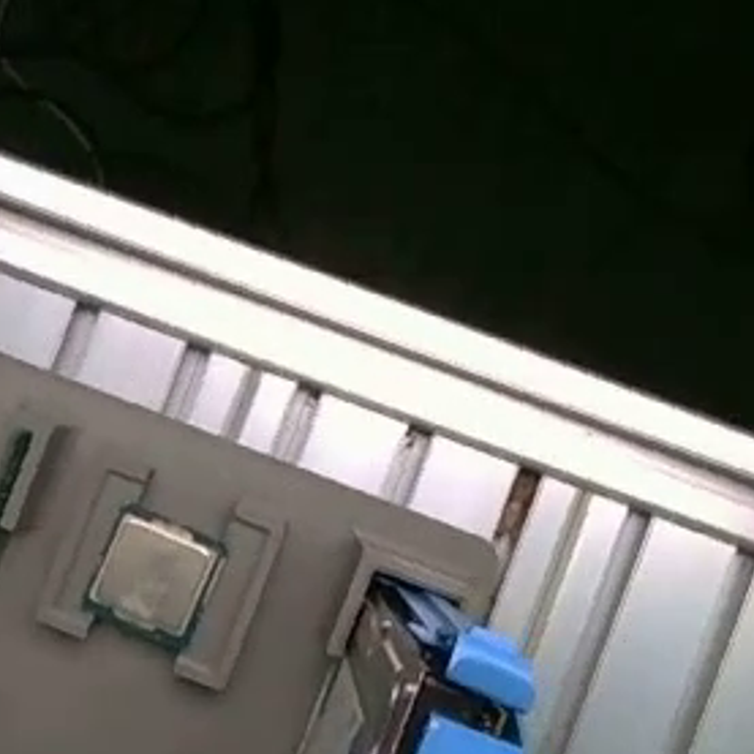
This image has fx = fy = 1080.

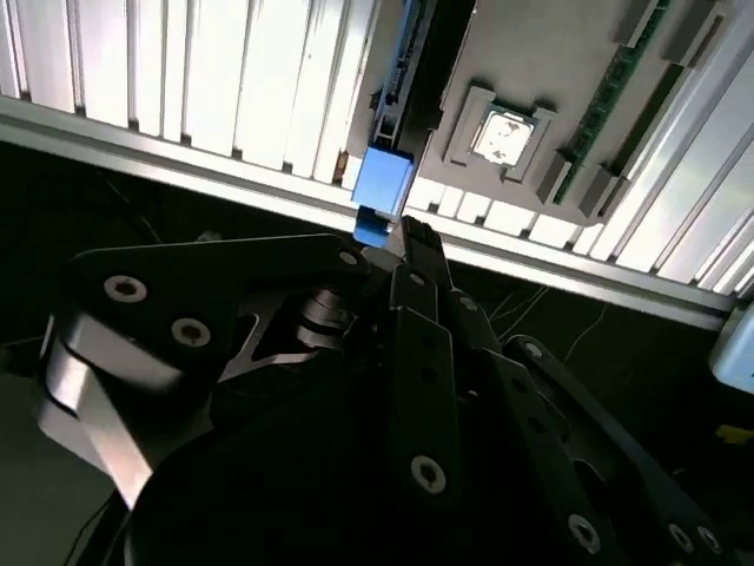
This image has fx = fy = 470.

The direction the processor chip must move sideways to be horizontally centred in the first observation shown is right.
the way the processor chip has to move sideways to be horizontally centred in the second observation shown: left.
